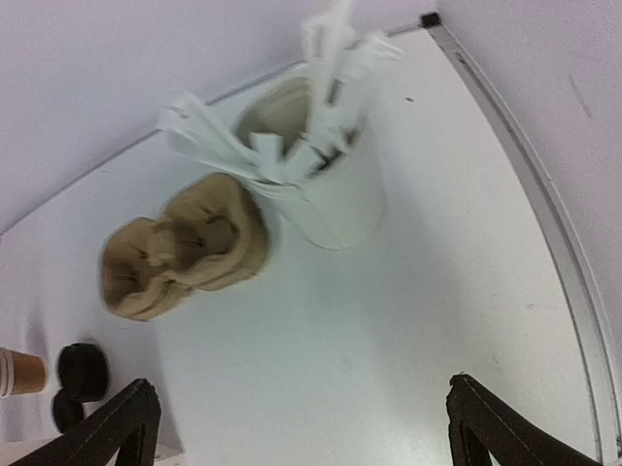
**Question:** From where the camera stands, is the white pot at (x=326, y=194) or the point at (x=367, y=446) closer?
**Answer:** white pot at (x=326, y=194)

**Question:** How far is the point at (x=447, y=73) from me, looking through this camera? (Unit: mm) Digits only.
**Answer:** 390

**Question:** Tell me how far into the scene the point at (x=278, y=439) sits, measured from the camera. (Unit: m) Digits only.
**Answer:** 0.312

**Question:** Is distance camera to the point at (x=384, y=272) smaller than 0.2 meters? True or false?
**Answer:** False

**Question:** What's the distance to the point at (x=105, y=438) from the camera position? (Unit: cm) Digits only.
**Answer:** 6.3

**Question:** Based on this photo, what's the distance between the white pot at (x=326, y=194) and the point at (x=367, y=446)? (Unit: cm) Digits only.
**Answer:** 25.0

